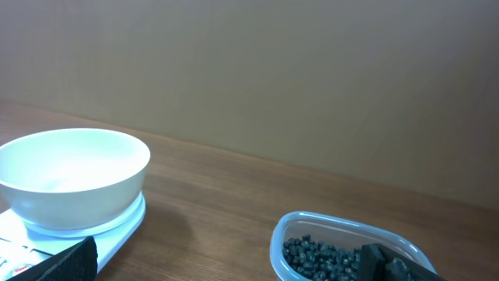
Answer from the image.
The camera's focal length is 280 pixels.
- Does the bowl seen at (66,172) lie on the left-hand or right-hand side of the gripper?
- Looks like left.
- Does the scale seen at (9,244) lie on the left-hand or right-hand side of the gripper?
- Looks like left.
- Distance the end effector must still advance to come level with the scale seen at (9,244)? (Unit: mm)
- Around 155 mm to go.
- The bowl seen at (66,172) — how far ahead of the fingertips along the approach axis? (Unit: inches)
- 10 in.
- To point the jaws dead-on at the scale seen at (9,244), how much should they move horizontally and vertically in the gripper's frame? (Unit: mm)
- It's 240 mm left and 139 mm down in the gripper's frame.
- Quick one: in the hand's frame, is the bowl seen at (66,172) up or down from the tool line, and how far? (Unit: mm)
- In the gripper's own frame, the vertical correction needed to align with the bowl seen at (66,172) is 111 mm down.
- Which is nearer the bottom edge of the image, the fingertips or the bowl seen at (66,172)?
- The fingertips are closer to the bottom edge than the bowl seen at (66,172).
